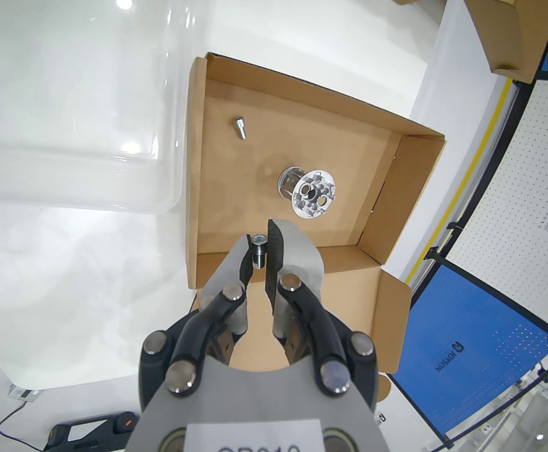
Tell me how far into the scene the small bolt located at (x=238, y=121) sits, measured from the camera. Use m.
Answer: About 0.215 m
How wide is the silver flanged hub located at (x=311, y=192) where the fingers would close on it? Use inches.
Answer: About 2.8 in
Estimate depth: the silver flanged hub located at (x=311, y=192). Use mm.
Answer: About 244 mm
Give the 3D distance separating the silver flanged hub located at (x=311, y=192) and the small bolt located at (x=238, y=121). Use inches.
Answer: About 4.4 in
